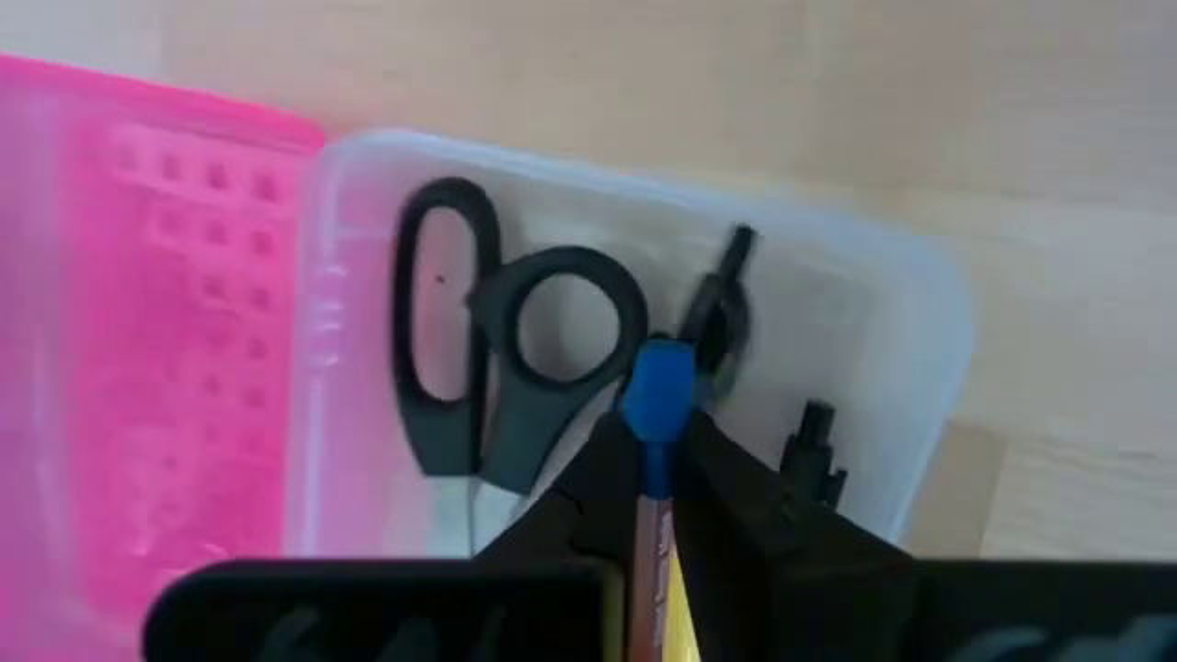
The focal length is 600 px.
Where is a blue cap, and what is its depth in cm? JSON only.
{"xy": [659, 392], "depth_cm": 9.4}
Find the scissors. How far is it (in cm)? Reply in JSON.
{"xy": [480, 479], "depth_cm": 15.1}
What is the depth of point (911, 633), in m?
0.036
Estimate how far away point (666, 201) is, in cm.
13.6
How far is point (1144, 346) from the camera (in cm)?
10.8
